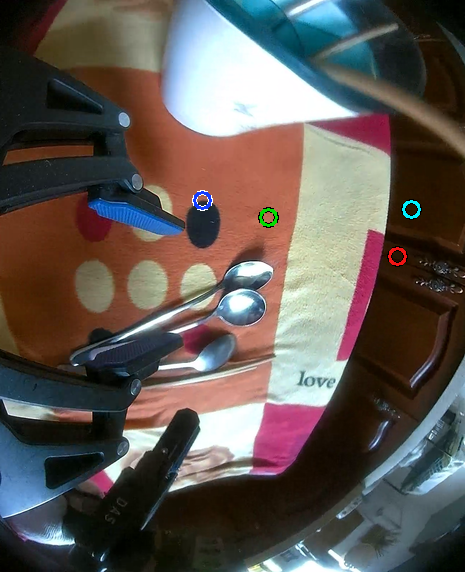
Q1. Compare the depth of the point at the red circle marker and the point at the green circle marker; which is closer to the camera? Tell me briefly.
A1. The point at the green circle marker, by the look of it.

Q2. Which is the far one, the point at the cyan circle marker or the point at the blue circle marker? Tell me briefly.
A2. The point at the cyan circle marker is more distant.

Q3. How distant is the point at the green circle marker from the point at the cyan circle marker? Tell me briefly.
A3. Roughly 52.1 centimeters.

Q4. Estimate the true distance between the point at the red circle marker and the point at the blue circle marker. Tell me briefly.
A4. 57.5 centimeters or so.

